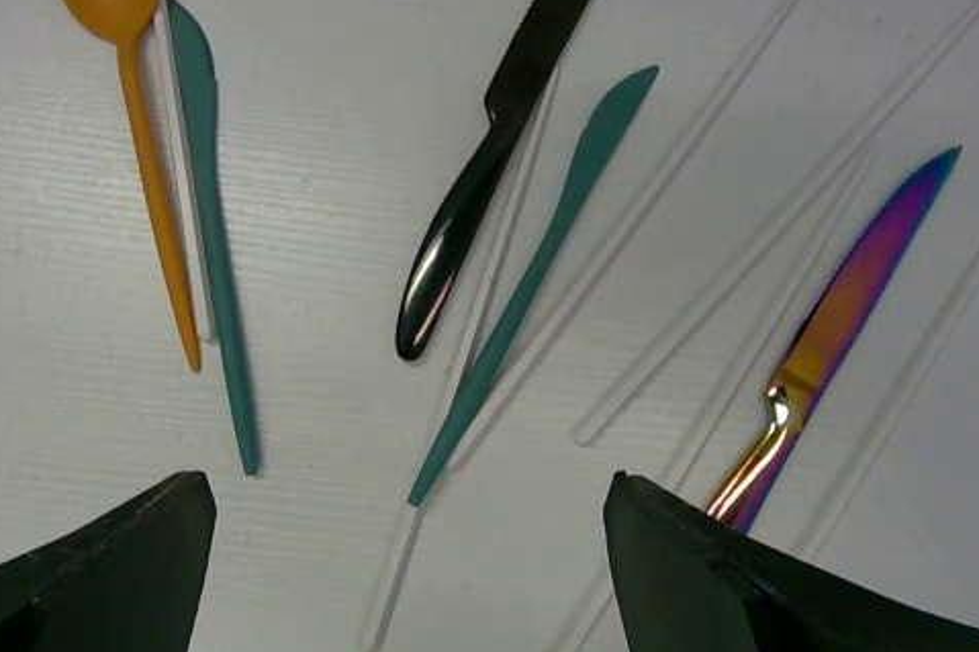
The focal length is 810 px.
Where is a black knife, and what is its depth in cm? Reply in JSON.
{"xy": [526, 66], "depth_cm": 30.2}
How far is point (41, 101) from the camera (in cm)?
31.3
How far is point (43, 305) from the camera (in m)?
0.310
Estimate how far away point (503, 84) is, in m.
0.302
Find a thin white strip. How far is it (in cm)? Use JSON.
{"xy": [663, 176], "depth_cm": 29.8}
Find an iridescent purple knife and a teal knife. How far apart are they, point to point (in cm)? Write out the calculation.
Iridescent purple knife: at (826, 336), depth: about 29.2 cm
Teal knife: at (195, 70), depth: about 31.0 cm
Gap across the image: about 25.7 cm
Depth gap = 31.0 - 29.2 = 1.8 cm
Straight-line distance = sqrt(gap across the image^2 + depth gap^2) = sqrt(25.7^2 + 1.8^2) = 25.8 cm
